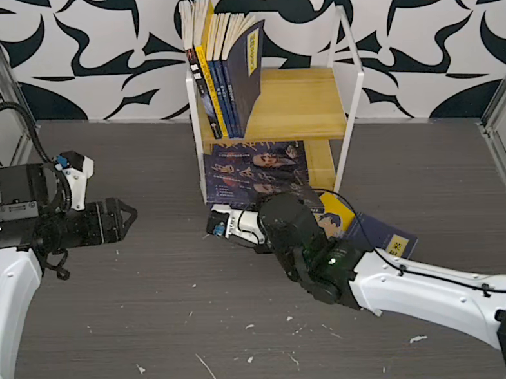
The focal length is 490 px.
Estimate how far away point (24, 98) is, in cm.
122.3
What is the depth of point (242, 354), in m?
0.87
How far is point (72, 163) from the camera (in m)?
0.74
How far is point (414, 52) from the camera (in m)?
1.15
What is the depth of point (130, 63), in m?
1.15
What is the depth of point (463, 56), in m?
1.15
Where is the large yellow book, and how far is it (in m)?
(202, 49), 0.785 m
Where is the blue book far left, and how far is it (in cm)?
(225, 40), 82.0 cm
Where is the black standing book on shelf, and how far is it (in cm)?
(190, 32), 79.2 cm
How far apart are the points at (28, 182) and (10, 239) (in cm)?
9.8
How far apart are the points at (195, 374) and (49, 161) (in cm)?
44.1
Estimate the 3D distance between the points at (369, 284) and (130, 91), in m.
0.83
